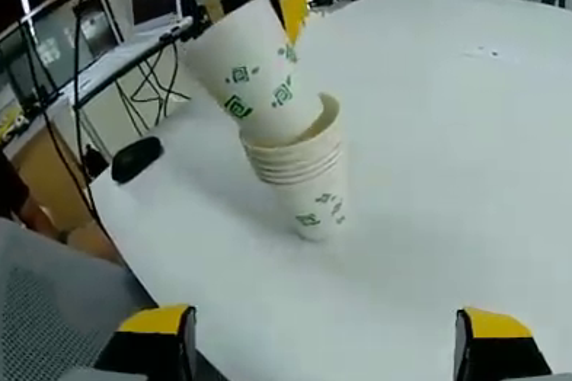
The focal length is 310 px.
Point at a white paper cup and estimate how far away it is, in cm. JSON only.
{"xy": [242, 58], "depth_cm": 16.3}
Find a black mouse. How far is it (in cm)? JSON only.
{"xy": [138, 154], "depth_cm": 41.8}
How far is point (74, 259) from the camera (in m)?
0.232
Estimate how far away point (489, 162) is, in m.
0.290
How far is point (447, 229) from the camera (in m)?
0.245
